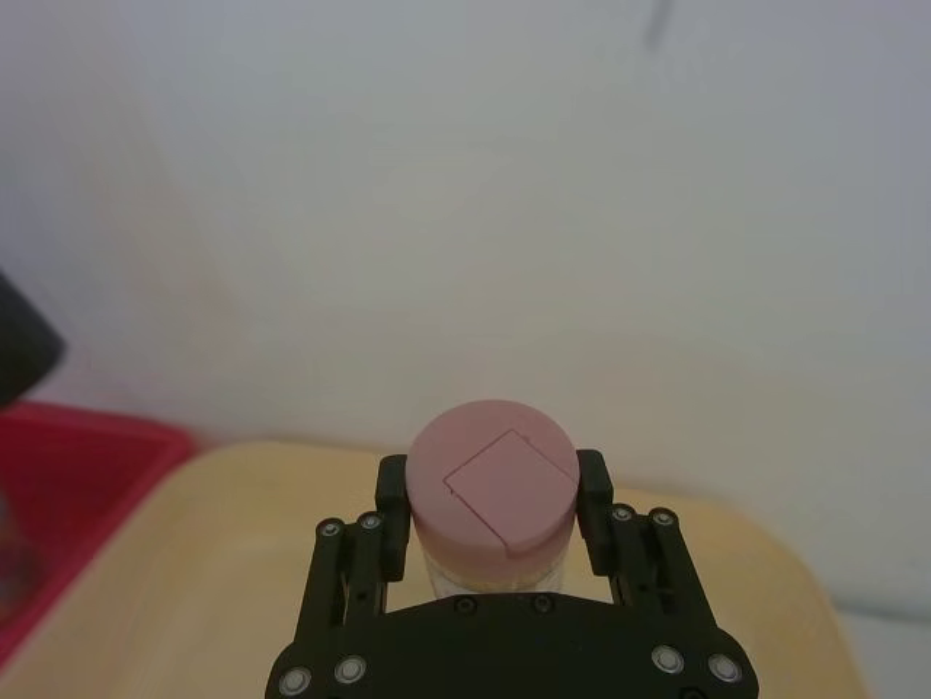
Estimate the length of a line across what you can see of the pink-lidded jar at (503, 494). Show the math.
Actual size ≈ 4.6 cm
Opposite edges: (410, 501), (576, 490)
Size in pixels = √((576 - 410)² + (501 - 490)²) = 166 px
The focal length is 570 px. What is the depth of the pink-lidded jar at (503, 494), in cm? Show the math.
Depth = focal length × actual size / size in pixels = 570 × 4.6 / 166 = 15.8 cm
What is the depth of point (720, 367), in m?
0.278
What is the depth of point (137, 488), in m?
0.314
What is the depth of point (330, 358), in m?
0.320
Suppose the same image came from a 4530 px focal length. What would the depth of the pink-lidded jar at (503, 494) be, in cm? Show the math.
Depth = focal length × actual size / size in pixels = 4530 × 4.6 / 166 = 125.5 cm
